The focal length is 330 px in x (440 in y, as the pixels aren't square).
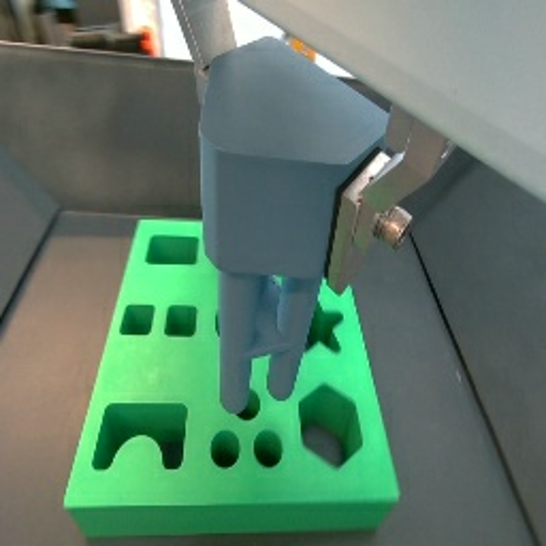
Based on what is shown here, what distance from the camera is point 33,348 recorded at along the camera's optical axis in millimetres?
328

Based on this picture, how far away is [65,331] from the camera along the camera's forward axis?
0.34 m

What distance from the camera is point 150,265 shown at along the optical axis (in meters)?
0.34

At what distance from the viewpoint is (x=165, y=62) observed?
0.39 m

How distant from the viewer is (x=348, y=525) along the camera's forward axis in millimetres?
259

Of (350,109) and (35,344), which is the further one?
(35,344)

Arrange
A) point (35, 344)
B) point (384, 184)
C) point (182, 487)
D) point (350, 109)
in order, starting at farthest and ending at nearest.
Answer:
1. point (35, 344)
2. point (182, 487)
3. point (350, 109)
4. point (384, 184)

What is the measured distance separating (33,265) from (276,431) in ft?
1.07

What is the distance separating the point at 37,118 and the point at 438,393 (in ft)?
1.70

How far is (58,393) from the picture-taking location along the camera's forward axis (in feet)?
1.00

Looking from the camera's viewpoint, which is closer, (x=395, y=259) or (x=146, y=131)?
(x=146, y=131)

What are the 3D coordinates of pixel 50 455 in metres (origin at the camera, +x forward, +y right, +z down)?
(0.275, -0.181, 0.115)

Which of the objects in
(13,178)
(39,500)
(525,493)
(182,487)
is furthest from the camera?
(13,178)

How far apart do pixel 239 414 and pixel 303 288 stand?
0.16 meters

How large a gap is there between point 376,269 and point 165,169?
0.30 meters

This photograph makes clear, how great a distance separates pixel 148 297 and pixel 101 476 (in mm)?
125

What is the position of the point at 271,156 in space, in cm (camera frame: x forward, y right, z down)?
(10.5, 0.2, -2.8)

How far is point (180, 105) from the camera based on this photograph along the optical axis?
0.41m

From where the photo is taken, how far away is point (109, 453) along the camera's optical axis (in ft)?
0.86

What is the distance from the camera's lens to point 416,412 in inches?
12.99

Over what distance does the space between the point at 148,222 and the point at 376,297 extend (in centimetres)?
28.1

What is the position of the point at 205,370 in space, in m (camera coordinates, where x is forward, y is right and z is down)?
(0.278, -0.051, 0.061)

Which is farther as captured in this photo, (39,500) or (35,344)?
(35,344)
